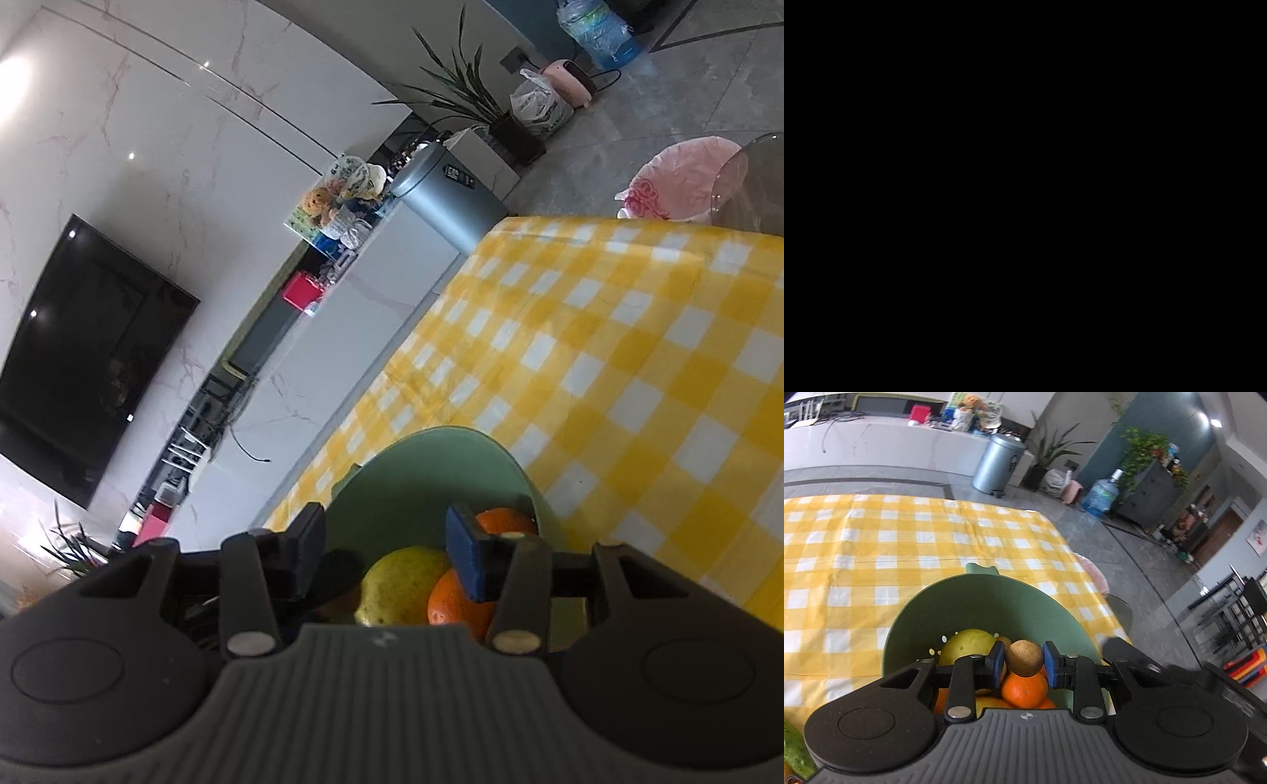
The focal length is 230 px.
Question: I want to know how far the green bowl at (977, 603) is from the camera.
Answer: Depth: 21.7 cm.

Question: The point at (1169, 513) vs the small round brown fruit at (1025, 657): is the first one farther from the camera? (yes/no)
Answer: Yes.

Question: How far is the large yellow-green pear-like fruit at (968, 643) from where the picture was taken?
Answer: Looks like 17.9 cm.

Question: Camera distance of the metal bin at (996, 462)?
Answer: Roughly 123.4 cm.

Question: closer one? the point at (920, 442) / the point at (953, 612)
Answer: The point at (953, 612) is in front.

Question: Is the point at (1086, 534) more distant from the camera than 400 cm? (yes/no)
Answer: No.

